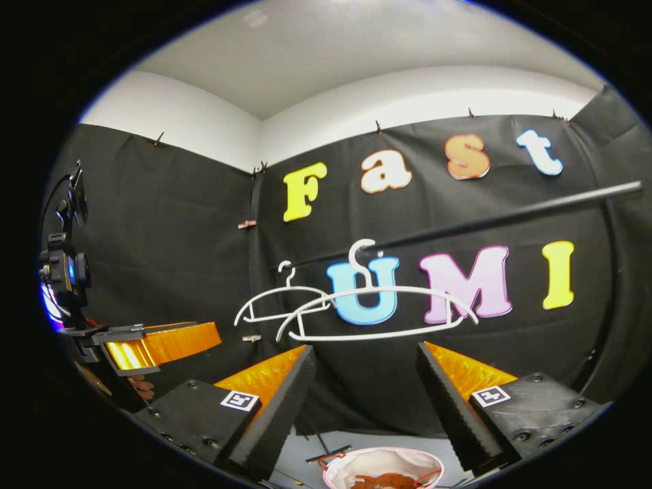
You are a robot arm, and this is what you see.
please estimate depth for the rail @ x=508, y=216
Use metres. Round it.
0.59 m or so.

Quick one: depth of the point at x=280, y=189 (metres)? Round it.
I'd say 1.16 m.

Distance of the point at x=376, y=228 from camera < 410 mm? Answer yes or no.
no

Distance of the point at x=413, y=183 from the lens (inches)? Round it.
It's roughly 32 in from the lens.

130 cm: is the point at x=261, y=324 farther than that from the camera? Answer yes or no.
no

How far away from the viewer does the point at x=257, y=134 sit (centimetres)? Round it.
201 cm, roughly.

